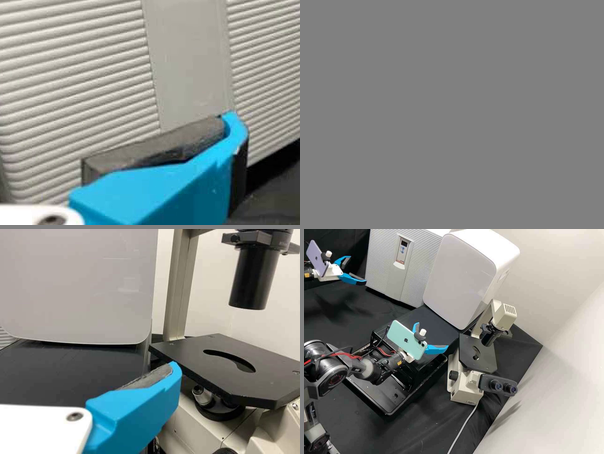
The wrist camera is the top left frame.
Compute the depth of the spot at pixel (62, 91) in camera coordinates.
285 mm
I want to know how far the spot at pixel (77, 119) is from the camera.
296 mm
Estimate how far from the lens the spot at pixel (284, 39) is.
367 mm
How far away from the viewer does the spot at pixel (149, 116) sit?
322 mm
The spot at pixel (158, 89) and the spot at pixel (64, 15): distance?
92 mm
Please tell me the depth of the spot at pixel (64, 15) as seen from the camera.
269 mm
